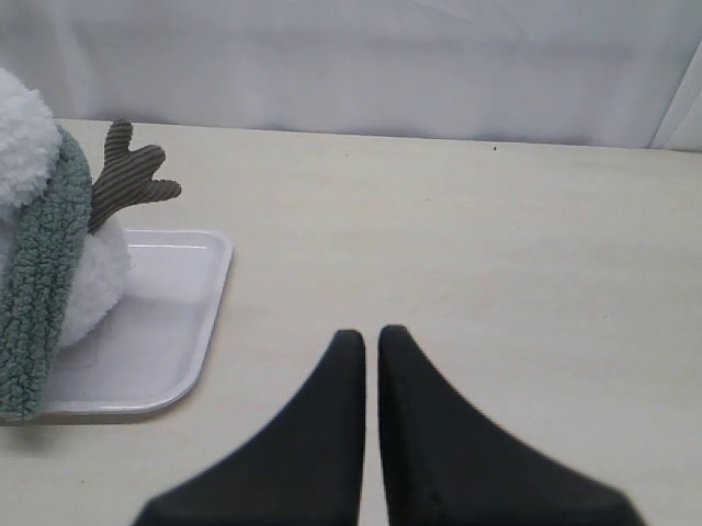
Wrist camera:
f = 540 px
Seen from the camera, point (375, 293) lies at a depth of 0.432 m.
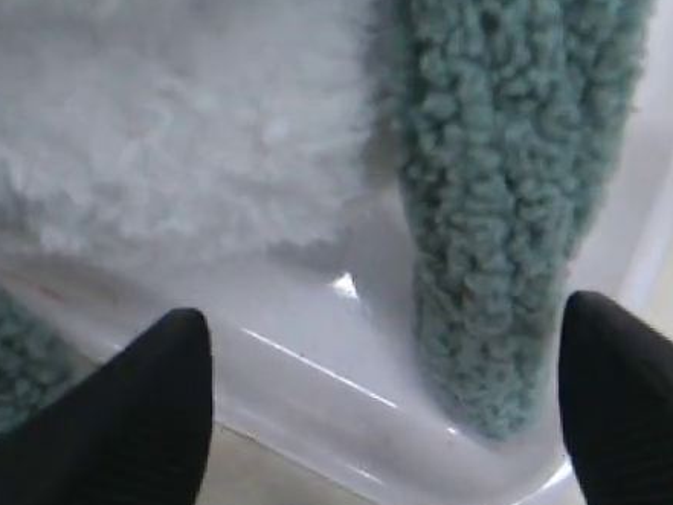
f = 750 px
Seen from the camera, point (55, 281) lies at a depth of 0.186 m.
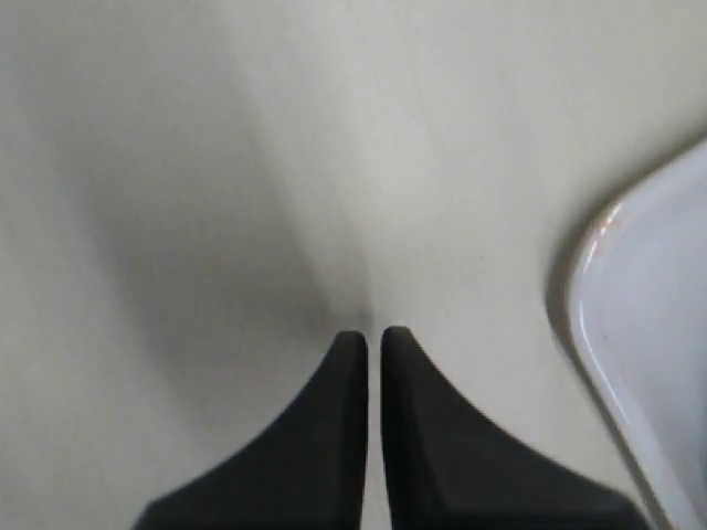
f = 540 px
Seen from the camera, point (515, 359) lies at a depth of 0.151 m.
